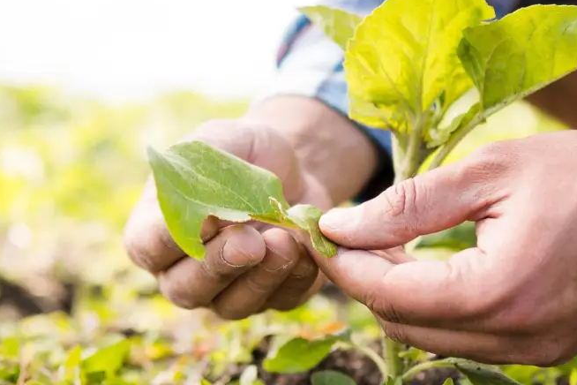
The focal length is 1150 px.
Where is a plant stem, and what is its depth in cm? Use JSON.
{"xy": [401, 172], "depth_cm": 50.2}
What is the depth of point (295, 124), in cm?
61.8
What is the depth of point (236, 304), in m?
0.525
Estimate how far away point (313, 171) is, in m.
0.621
